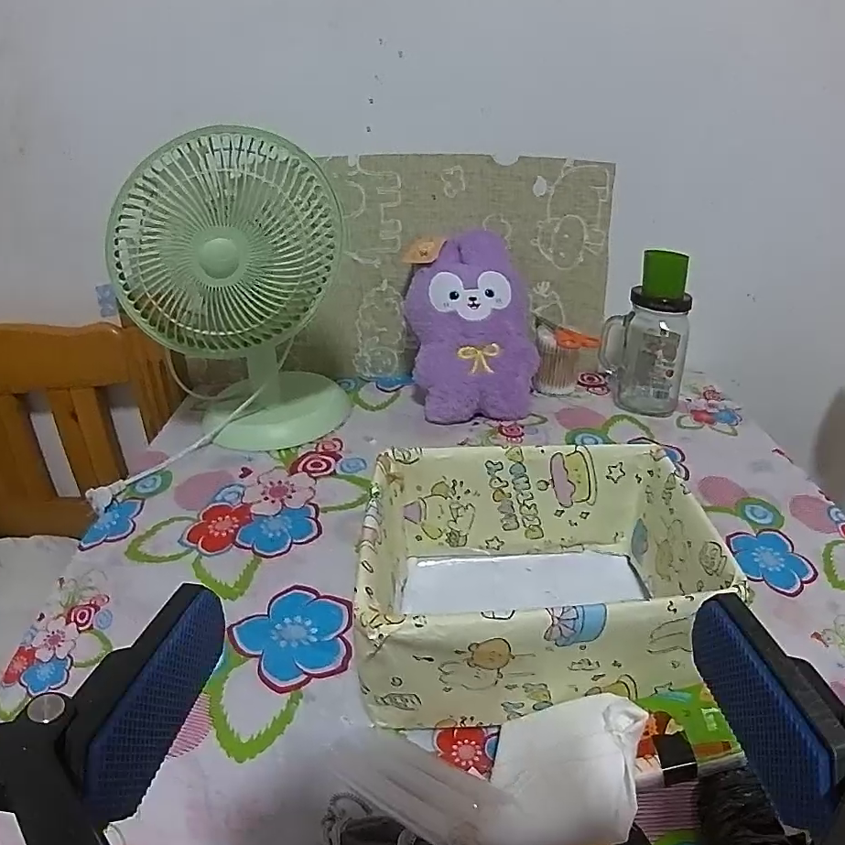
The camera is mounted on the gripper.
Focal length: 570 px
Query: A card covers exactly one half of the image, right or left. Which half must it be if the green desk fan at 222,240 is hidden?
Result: left
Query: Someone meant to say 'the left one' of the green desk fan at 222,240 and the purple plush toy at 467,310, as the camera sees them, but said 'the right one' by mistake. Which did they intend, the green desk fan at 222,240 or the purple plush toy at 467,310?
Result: the green desk fan
